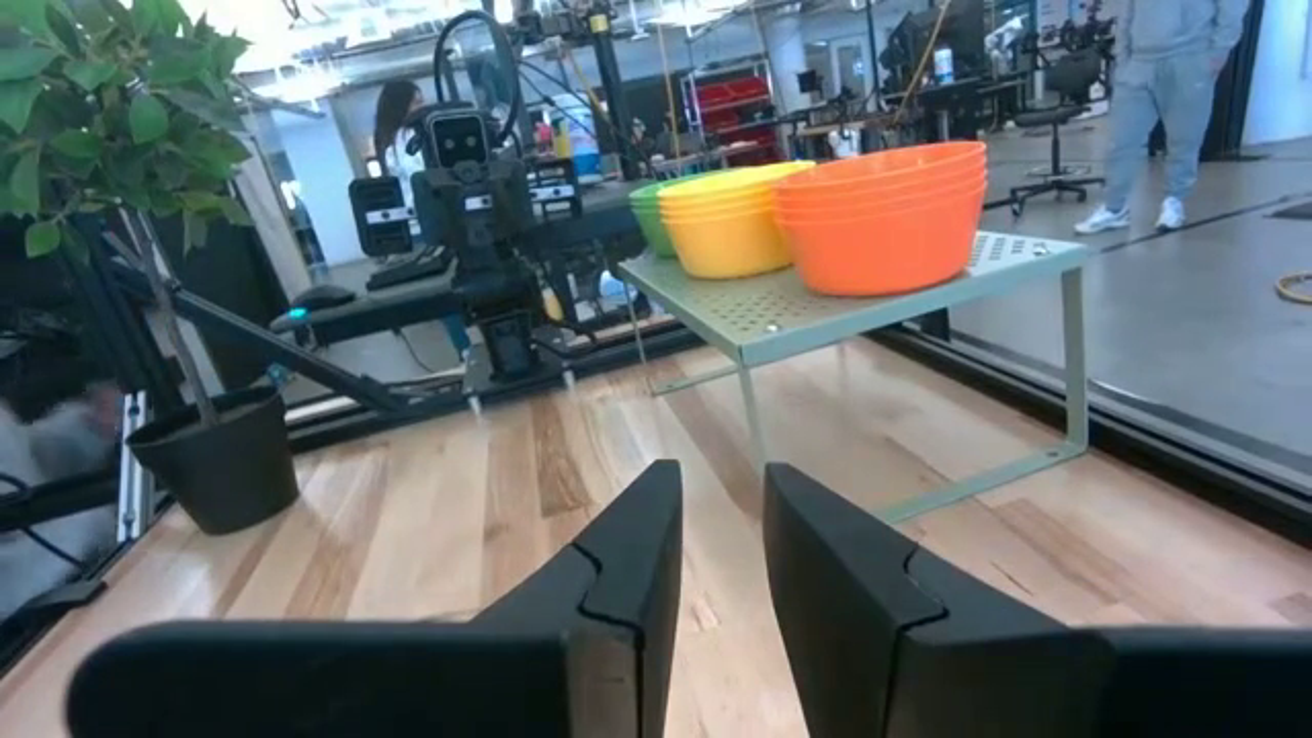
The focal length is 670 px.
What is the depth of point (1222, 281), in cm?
212.9
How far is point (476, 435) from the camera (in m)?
0.656
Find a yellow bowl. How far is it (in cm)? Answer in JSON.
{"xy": [730, 247], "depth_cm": 45.6}
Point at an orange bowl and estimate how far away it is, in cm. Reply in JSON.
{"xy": [890, 253], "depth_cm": 34.3}
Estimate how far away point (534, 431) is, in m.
0.637
